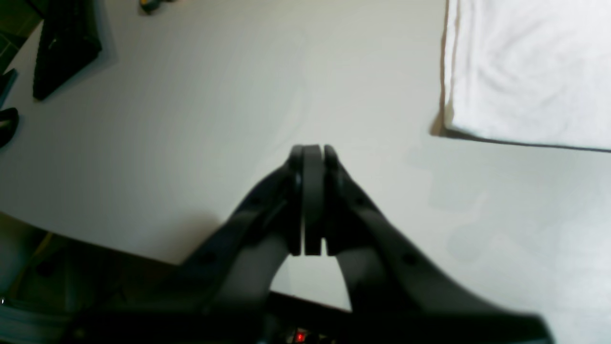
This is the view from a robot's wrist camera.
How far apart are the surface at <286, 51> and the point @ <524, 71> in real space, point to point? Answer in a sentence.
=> The distance separating the surface at <286, 51> and the point @ <524, 71> is roughly 23 cm.
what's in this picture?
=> a dark gripper reaches over a pale tabletop with a piece of white cloth at the upper right, and there are some dark objects along the left side and a dark area below the table edge.
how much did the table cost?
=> i can't tell what it cost just from a photo.
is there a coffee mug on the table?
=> no, there isn't one
